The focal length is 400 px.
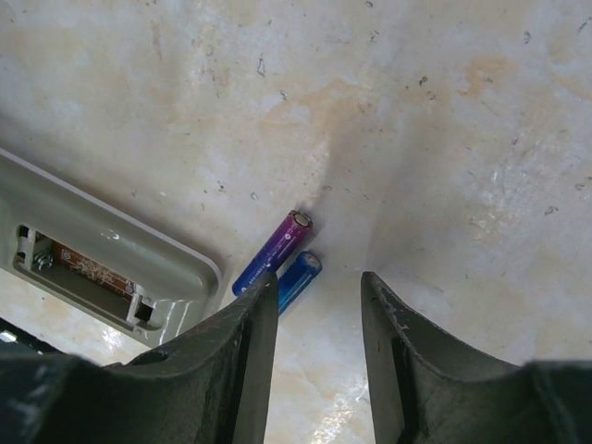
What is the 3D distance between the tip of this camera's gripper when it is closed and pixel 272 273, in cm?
1.8

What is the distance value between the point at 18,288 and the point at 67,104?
0.103m

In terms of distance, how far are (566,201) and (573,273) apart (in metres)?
0.027

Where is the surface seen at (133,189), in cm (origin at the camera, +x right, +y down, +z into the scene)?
(-6.6, -1.3, 16.9)

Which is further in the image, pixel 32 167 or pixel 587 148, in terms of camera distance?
pixel 32 167

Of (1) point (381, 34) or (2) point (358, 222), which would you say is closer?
(1) point (381, 34)

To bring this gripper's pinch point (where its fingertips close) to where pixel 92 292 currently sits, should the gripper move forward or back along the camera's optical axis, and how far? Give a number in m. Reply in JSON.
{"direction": "forward", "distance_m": 0.026}

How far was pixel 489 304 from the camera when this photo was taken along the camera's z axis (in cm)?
14.3

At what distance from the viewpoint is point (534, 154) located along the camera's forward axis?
0.400 ft

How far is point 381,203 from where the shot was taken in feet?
0.465

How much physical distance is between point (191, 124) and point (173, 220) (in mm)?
41

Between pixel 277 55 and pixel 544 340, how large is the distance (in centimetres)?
14.2

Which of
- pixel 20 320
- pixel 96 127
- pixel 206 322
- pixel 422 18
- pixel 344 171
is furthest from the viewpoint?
pixel 20 320

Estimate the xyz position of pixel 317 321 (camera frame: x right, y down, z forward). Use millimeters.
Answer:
(9, 42, 167)

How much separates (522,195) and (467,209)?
0.018 metres

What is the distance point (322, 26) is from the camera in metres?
0.127

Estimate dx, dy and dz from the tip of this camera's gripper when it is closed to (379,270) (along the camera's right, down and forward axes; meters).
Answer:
(0.023, -0.003, 0.003)

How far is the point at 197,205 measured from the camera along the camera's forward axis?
0.163 meters

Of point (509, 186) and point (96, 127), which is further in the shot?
point (96, 127)

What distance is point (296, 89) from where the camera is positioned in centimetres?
13.7

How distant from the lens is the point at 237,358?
0.081m

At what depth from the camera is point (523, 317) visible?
0.142 metres

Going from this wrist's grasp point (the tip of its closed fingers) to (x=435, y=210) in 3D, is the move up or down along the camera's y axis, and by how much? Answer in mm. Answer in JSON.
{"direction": "up", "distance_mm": 26}

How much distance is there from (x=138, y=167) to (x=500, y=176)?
13.6 centimetres

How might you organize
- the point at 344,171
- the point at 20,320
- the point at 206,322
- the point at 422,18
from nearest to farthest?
1. the point at 206,322
2. the point at 422,18
3. the point at 344,171
4. the point at 20,320

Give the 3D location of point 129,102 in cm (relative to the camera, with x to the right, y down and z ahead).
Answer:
(-6.2, -4.5, 15.6)

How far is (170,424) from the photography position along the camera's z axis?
0.053 meters
